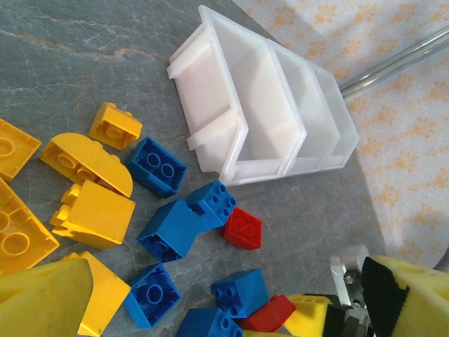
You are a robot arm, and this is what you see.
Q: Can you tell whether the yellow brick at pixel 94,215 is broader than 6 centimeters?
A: No.
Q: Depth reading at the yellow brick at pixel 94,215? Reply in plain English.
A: 17.9 centimeters.
